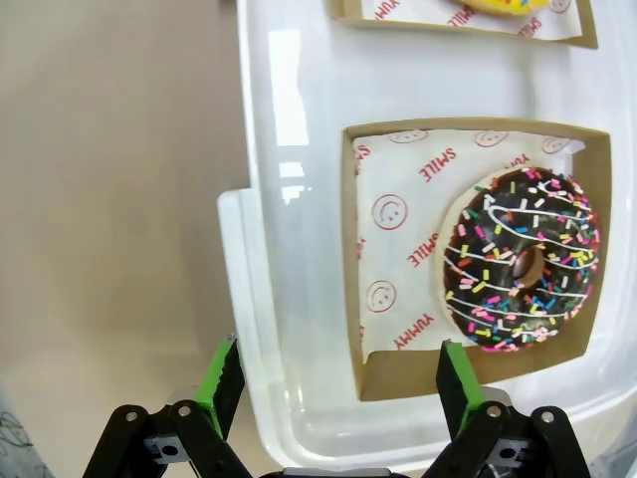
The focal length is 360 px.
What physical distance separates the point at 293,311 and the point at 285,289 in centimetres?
1.3

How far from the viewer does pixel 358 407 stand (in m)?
0.206

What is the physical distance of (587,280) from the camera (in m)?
0.151

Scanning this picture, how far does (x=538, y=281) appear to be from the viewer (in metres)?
0.162

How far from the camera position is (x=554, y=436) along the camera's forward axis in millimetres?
71

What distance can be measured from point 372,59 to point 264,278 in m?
0.120

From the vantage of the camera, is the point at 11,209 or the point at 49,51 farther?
the point at 11,209

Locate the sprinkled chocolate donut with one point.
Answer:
(519, 262)

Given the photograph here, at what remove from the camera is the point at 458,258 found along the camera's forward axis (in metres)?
0.152

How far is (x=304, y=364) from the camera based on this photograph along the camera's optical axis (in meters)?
0.195

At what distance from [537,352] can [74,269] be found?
0.288 meters

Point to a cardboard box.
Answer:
[398, 270]

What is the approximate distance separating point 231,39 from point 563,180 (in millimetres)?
182

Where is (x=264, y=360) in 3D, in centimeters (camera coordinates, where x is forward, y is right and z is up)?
(18.3, -2.9, -5.9)

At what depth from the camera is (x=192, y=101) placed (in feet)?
0.562

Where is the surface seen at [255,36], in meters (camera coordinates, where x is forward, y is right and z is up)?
(0.154, -0.032, 0.104)

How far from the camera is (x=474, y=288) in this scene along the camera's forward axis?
151mm

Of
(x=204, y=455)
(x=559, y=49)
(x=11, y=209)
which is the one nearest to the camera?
(x=204, y=455)

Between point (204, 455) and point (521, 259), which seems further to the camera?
point (521, 259)
